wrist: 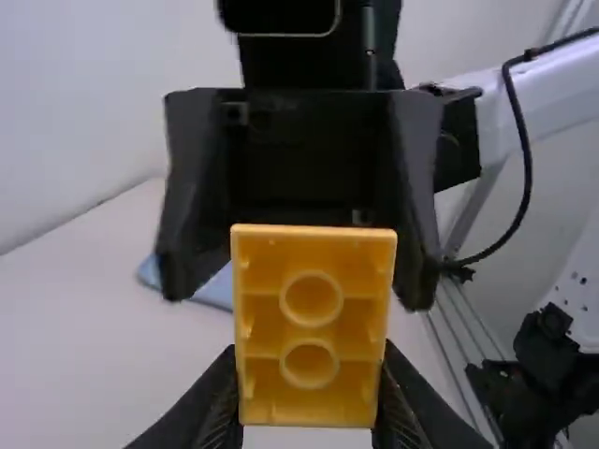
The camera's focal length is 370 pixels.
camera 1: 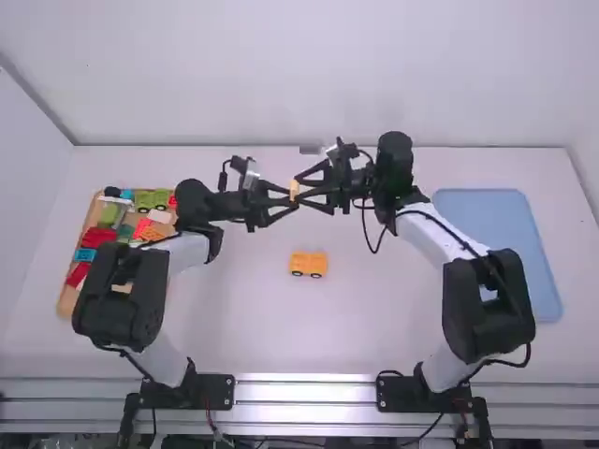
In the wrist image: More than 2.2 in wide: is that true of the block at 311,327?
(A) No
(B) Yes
A
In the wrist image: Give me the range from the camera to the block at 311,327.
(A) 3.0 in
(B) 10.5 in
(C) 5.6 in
A
